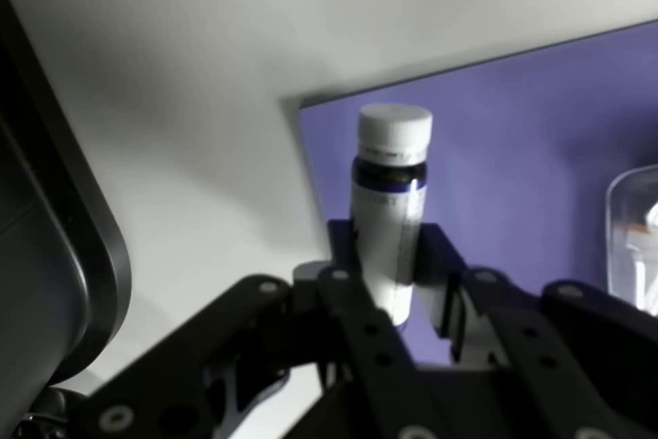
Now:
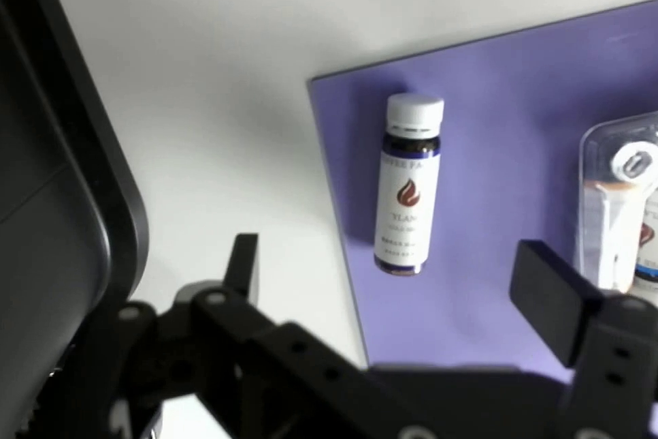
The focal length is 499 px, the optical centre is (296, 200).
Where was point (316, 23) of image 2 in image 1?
[300, 46]
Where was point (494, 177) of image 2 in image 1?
[511, 215]
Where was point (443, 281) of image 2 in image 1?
hidden
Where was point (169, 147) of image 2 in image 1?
[147, 182]
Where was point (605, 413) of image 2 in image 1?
on the gripper
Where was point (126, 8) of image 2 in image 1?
[94, 35]
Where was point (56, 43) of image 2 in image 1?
[19, 75]
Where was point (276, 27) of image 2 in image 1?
[256, 52]
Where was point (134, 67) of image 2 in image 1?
[105, 97]
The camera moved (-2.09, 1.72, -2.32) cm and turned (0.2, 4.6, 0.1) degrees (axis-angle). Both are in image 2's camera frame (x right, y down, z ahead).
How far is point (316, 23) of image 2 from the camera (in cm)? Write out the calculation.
In image 1: (300, 46)
Lens distortion: small
Corrected for the turn = (300, 46) rotated by (-0.2, -4.6, -0.1) degrees = (260, 48)
Shift in x = 260 − 316 = -56 px
Pixels from centre = 260 − 296 = -36 px
Depth = (focal length × move right − pixels from centre × move ahead) / shift = (499 × (-2.09) − (-36) × (-2.32)) / (-56) = (-1042.91 − 83.52) / (-56) = -1126.43 / (-56) = 20.1 cm
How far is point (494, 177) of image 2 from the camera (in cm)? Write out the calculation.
In image 1: (511, 215)
Lens distortion: small
Corrected for the turn = (511, 215) rotated by (-0.2, -4.6, -0.1) degrees = (465, 216)
Shift in y = 216 − 177 = 39 px
Pixels from centre = 216 − 200 = 16 px
Depth = (focal length × move down − pixels from centre × move ahead) / shift = (499 × 1.72 − 16 × (-2.32)) / 39 = (858.28 − (-37.12)) / 39 = 895.4 / 39 = 23.0 cm
